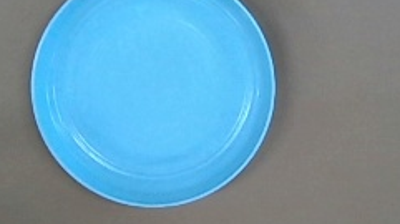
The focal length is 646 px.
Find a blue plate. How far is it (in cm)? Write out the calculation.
Location: (151, 87)
Edge pixels: (30, 86), (276, 86)
Span in pixels = 276 - 30 = 246 px
True span ≈ 19.9 cm
Distance = focal length × true span / span in pixels = 646 × 19.9 / 246 = 52.3 cm
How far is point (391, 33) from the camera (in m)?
0.540
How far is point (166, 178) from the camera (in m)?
0.543
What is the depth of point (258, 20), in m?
0.541
